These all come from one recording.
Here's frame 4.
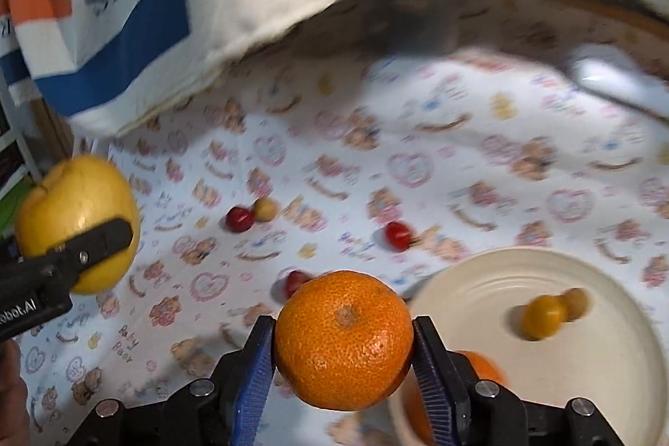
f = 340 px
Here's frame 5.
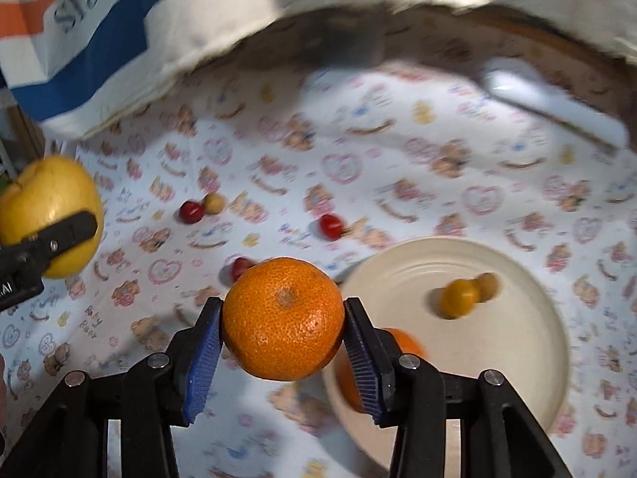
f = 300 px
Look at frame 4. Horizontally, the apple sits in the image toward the left.
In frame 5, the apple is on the left.
